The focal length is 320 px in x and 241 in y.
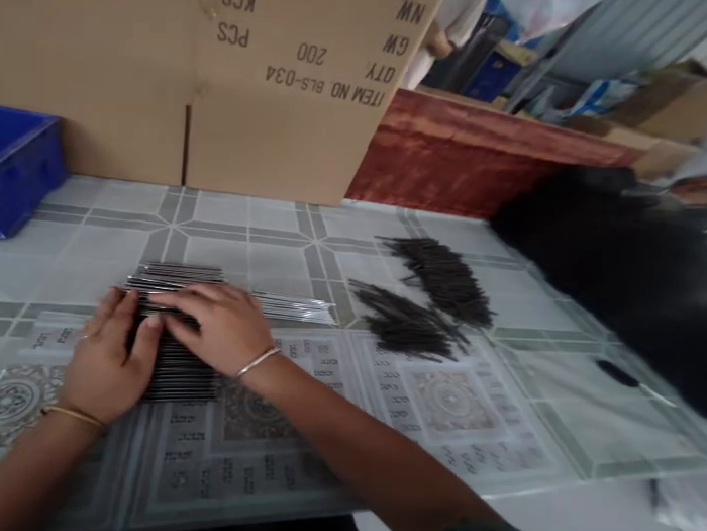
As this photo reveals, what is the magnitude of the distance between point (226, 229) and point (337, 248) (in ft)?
0.71

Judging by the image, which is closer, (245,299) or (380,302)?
(245,299)

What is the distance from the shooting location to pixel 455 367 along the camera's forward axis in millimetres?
505

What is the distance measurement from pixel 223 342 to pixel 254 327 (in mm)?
35

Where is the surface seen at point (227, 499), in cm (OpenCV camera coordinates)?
(-10.9, 27.6, 25.2)

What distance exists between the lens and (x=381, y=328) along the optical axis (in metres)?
0.50

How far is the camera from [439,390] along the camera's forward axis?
1.499 feet

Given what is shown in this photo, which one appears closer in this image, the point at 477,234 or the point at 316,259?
the point at 316,259

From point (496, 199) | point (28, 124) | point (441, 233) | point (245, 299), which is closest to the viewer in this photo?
point (245, 299)

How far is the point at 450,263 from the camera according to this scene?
69.7 cm

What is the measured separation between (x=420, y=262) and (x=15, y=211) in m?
0.68

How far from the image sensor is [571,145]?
837 millimetres

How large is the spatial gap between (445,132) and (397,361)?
608mm

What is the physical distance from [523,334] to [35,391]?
0.72 metres

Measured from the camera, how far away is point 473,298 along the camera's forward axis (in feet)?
2.05

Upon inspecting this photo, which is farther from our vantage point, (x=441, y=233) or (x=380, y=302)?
(x=441, y=233)

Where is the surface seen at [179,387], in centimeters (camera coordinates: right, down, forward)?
(-18.5, 17.6, 30.6)

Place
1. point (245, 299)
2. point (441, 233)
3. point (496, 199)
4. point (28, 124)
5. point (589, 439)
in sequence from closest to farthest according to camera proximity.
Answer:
point (245, 299)
point (28, 124)
point (589, 439)
point (441, 233)
point (496, 199)

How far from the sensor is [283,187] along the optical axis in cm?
68.6

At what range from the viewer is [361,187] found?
794 millimetres

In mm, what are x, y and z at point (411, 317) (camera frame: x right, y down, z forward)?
(90, 114, 549)

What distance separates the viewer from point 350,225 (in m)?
0.73

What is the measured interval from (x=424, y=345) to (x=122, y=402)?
1.356 feet
